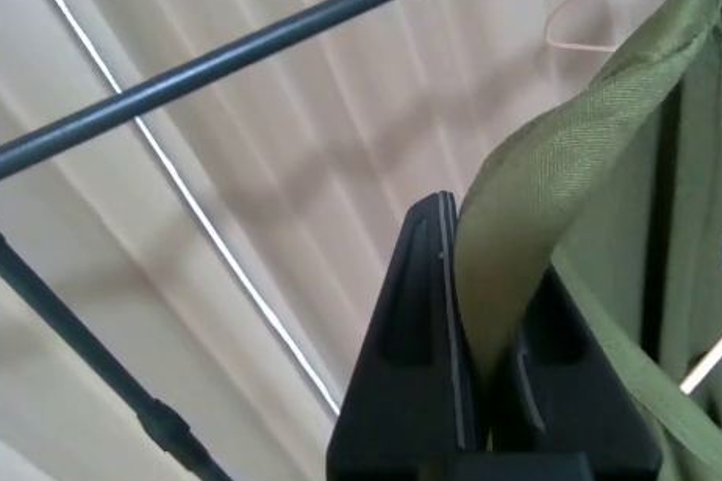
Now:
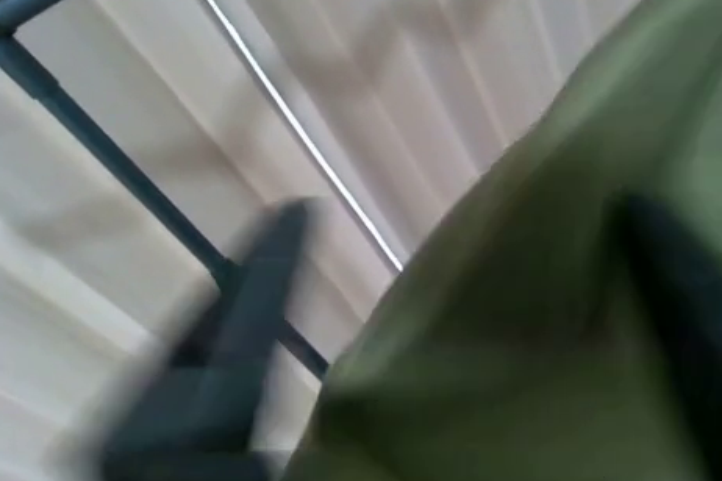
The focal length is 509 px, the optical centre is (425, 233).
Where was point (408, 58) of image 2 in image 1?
[335, 192]
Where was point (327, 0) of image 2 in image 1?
[263, 143]
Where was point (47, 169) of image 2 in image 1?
out of view
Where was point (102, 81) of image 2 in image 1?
[28, 213]
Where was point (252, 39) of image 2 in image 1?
[188, 176]
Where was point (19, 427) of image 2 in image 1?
out of view
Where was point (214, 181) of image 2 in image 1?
[137, 307]
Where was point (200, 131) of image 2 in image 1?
[128, 259]
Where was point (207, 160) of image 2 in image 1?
[131, 286]
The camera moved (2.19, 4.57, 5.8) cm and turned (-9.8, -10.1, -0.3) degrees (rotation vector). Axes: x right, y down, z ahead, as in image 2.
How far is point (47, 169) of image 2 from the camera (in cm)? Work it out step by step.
Same point in image 1: out of view, so can't triangulate
Depth by eye ≈ 59.7 cm
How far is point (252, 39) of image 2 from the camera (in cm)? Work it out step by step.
Same point in image 1: (188, 176)
Lens distortion: small
Without the rotation = (188, 176) rotated by (9.8, 10.1, 0.3) degrees = (285, 91)
Disparity in y = 91 - 39 = 52 px
Pixels from centre = 91 - 233 = -142 px
Depth = (focal length * move down - pixels from centre * move ahead) / disparity = (509 * 4.57 - (-142) * 5.8) / 52 = (2326.13 - (-823.6)) / 52 = 3149.73 / 52 = 60.6 cm
